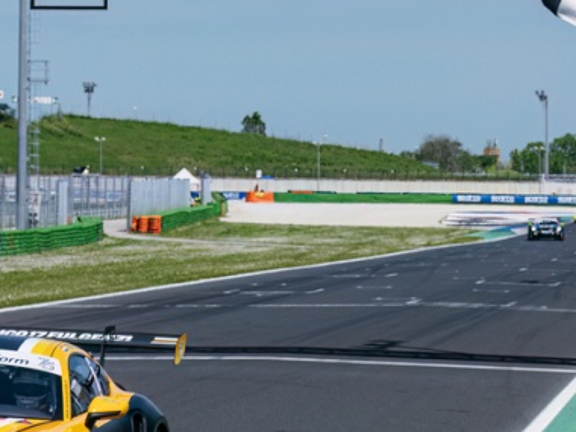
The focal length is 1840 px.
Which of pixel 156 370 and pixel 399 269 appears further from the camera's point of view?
pixel 399 269

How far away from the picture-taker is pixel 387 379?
20596mm

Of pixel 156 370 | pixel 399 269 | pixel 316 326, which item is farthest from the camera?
pixel 399 269

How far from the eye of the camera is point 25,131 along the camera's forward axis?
174ft

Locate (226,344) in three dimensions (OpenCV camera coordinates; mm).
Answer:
(-831, 1745, 24865)

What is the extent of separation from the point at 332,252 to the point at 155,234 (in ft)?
52.4

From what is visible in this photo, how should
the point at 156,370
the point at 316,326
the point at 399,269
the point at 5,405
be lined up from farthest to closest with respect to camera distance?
the point at 399,269
the point at 316,326
the point at 156,370
the point at 5,405

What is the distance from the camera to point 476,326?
29.4 metres

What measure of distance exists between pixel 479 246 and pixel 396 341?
46.6 metres

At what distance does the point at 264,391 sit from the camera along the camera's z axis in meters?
18.9

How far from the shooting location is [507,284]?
4299cm

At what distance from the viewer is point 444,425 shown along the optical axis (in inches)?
649

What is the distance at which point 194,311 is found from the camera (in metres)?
32.2

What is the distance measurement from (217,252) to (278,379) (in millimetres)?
43162

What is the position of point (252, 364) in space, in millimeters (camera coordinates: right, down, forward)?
(-426, 1779, 21989)

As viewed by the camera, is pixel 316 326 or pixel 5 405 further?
pixel 316 326

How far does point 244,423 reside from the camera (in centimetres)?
1627

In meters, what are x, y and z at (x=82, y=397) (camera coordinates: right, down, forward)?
(-1.20, 1.07, 10.72)

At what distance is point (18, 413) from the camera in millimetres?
10183

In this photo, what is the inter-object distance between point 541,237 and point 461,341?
173 feet

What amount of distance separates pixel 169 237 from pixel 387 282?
35.1 m

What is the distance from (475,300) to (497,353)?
1213cm
